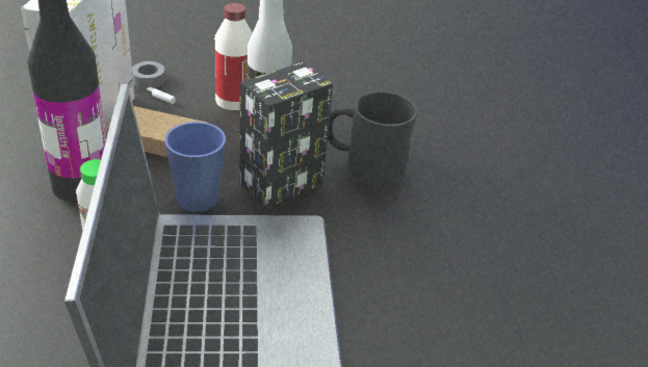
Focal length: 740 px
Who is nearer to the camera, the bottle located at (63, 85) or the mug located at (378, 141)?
the bottle
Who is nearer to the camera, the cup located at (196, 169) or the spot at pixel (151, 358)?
the spot at pixel (151, 358)
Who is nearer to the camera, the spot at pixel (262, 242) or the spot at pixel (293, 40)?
the spot at pixel (262, 242)
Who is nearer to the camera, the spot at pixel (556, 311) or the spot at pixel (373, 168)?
the spot at pixel (556, 311)
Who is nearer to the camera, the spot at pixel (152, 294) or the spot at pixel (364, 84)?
the spot at pixel (152, 294)
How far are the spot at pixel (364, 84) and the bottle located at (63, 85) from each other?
approximately 522 mm
